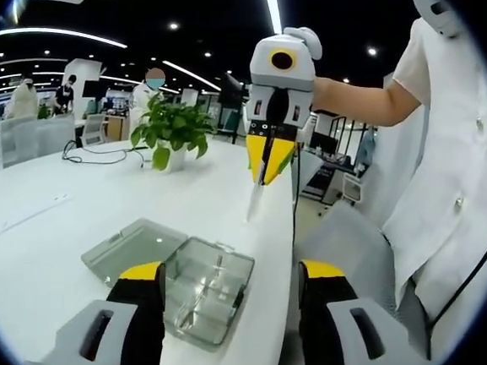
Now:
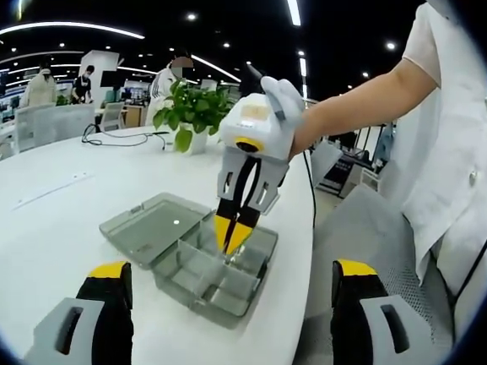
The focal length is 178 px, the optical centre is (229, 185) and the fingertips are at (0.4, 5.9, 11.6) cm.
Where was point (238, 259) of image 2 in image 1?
[216, 285]
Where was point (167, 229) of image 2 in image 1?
[146, 258]
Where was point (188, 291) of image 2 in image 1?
[168, 321]
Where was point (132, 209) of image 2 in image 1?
[112, 238]
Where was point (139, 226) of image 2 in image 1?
[119, 254]
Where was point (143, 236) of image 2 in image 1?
[123, 266]
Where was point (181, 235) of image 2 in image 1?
[163, 261]
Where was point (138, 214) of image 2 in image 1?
[118, 242]
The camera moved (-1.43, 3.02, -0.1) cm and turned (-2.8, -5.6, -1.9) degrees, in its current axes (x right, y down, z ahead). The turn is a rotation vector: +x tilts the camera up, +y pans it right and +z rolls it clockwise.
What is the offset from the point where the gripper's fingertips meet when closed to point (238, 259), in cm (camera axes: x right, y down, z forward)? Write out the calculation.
In image 1: (216, 285)
Lens distortion: too large to triangulate
Depth by eye ≈ 26.0 cm
Right of the camera ≈ 1.3 cm
Down from the camera ≈ 11.5 cm
Offset = (right, down, depth) − fingertips = (1.3, 11.5, 26.0) − (0.4, 5.9, 11.6) = (0.9, 5.6, 14.4) cm
Between the fingers? no
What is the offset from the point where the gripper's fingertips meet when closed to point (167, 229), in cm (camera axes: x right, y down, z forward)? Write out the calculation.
In image 1: (146, 258)
Lens distortion: too large to triangulate
Depth by eye ≈ 25.9 cm
Right of the camera ≈ -9.7 cm
Down from the camera ≈ 6.8 cm
Offset = (right, down, depth) − fingertips = (-9.7, 6.8, 25.9) − (0.4, 5.9, 11.6) = (-10.1, 0.9, 14.3) cm
Between the fingers? no
